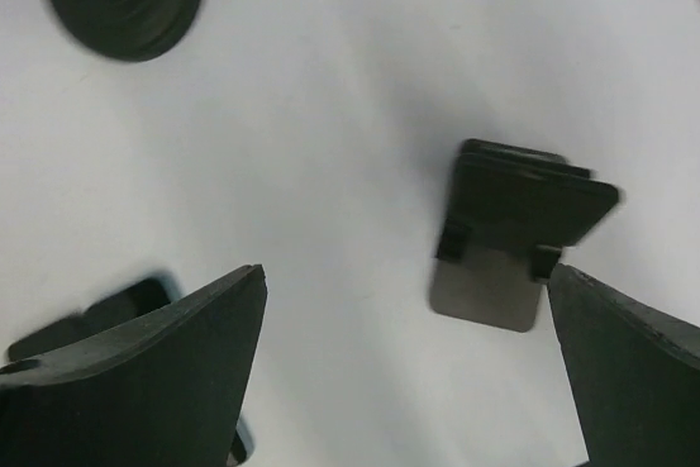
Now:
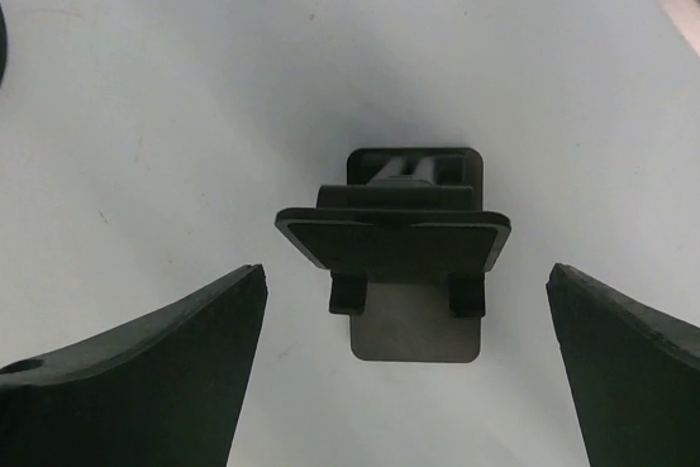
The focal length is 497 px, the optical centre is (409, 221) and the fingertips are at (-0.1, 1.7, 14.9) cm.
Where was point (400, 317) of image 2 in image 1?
[474, 280]
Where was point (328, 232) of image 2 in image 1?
[483, 178]
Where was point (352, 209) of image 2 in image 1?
[514, 163]
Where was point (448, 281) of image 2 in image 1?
[531, 251]
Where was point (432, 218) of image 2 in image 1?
[570, 180]
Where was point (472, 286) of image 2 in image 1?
[551, 259]
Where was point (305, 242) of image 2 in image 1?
[458, 186]
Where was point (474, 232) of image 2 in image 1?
[591, 195]
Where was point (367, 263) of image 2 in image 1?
[482, 218]
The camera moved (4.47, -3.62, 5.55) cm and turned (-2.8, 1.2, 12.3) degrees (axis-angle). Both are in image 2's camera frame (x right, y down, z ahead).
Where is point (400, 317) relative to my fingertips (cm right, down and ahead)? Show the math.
Match in image 1: (474, 280)
Lens distortion: small
Without the rotation = (474, 280) rotated by (2.8, -1.2, -12.3) degrees = (472, 242)
Disparity in y = 242 - 317 = -75 px
Pixels from centre = 242 - 221 = 21 px
Depth = (focal length * move down - pixels from centre * move ahead) / disparity = (497 * (-3.62) - 21 * 5.55) / (-75) = (-1799.14 - 116.55) / (-75) = -1915.69 / (-75) = 25.5 cm
Right of the camera = (x - centre x) * depth / focal length = (400 - 409) * 25.5 / 497 = -0.5 cm
Down from the camera = (y - centre y) * depth / focal length = (317 - 221) * 25.5 / 497 = 4.9 cm
From the fingertips = (right, down, depth) - fingertips = (-0.5, 4.9, 25.5) - (-0.1, 1.7, 14.9) = (-0.4, 3.2, 10.6) cm
Between the fingers? no
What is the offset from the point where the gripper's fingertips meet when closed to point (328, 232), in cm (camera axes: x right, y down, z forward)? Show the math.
Match in image 1: (483, 178)
Lens distortion: small
Without the rotation = (483, 178) rotated by (2.8, -1.2, -12.3) degrees = (459, 140)
Disparity in x = 459 - 328 = 131 px
Pixels from centre = 459 - 409 = 50 px
Depth = (focal length * move right - pixels from centre * move ahead) / disparity = (497 * 4.47 - 50 * 5.55) / 131 = (2221.59 - 277.5) / 131 = 1944.09 / 131 = 14.8 cm
Right of the camera = (x - centre x) * depth / focal length = (328 - 409) * 14.8 / 497 = -2.4 cm
Down from the camera = (y - centre y) * depth / focal length = (232 - 221) * 14.8 / 497 = 0.3 cm
From the fingertips = (right, down, depth) - fingertips = (-2.4, 0.3, 14.8) - (-0.1, 1.7, 14.9) = (-2.3, -1.4, -0.1) cm
Between the fingers? maybe
